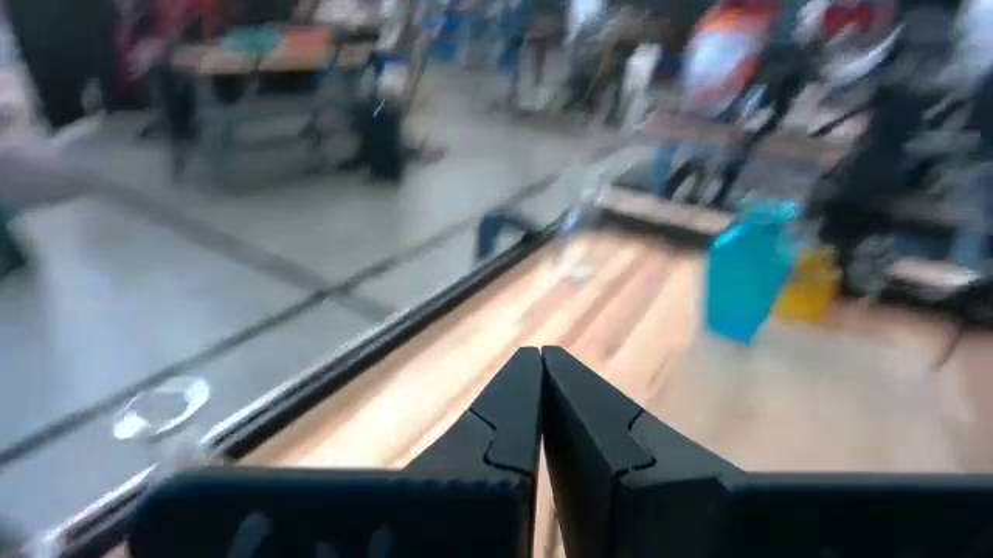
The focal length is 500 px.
**Question:** How much approach distance remains between the fingertips and the blue vase at (750, 256)? Roughly is fine.
**Answer:** 318 millimetres

**Question:** gripper to the blue vase at (750, 256): go left or go right?
**Answer:** right

